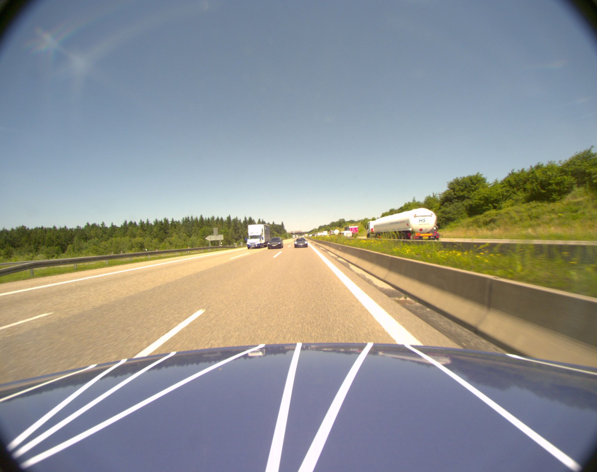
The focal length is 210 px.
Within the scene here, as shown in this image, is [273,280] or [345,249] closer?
[273,280]

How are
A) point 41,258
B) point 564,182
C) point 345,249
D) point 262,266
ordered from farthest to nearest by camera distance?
point 41,258
point 564,182
point 345,249
point 262,266

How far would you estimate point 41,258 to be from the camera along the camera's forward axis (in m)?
30.4

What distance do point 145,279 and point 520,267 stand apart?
12135 mm

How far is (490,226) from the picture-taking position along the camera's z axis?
29.1 m

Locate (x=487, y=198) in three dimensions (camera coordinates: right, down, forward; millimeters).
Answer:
(29458, -6213, 32900)

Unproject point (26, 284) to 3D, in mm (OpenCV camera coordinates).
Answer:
(-11755, 1995, 9025)

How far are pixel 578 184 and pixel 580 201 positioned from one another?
4.21m

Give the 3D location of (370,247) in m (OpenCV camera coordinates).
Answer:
(3.73, 0.50, 11.04)

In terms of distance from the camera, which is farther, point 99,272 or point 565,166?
point 565,166

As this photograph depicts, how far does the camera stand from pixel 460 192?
3966 cm

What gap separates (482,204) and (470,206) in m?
4.10

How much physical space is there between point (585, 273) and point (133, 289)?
11.1 m

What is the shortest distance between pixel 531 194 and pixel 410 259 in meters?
35.3

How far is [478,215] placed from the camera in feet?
112

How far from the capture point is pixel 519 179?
30.7m

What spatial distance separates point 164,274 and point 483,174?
50.4m

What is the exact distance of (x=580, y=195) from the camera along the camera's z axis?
75.7 feet

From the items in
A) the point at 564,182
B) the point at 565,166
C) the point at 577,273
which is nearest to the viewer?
the point at 577,273

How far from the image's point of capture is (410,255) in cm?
727

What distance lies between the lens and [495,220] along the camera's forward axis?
29319 millimetres

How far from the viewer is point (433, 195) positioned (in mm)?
52590

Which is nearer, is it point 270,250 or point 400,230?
point 400,230
